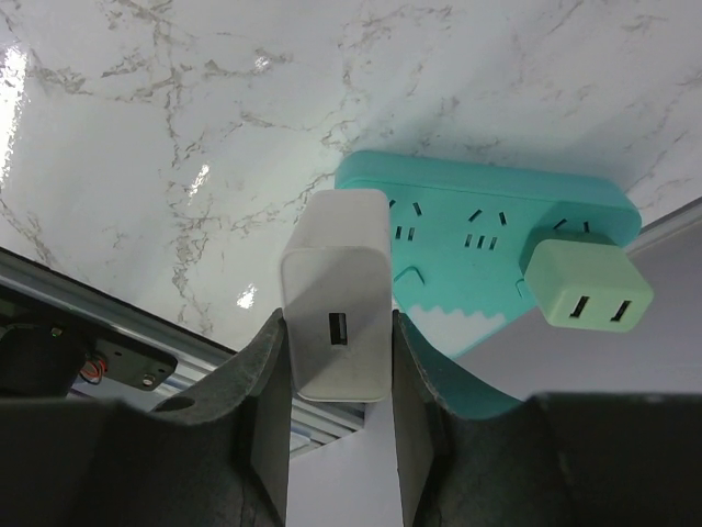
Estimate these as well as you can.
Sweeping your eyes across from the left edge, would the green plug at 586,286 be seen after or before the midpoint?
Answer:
after
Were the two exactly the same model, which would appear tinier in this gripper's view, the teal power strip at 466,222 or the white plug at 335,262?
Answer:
the teal power strip
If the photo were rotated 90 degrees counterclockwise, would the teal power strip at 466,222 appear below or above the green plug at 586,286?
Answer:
below
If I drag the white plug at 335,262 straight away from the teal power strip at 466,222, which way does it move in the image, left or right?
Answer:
left
